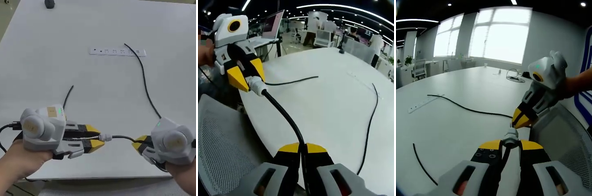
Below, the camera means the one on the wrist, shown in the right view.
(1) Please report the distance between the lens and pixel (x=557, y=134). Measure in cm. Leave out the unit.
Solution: 23.9
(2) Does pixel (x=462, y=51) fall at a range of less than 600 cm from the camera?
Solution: yes
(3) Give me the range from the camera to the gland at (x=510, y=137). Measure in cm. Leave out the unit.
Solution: 11.0
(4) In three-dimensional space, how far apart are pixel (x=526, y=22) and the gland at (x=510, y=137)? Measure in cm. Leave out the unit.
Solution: 277.9
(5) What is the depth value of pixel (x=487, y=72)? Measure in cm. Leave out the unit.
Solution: 146.7
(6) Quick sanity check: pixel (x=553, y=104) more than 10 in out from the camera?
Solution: no
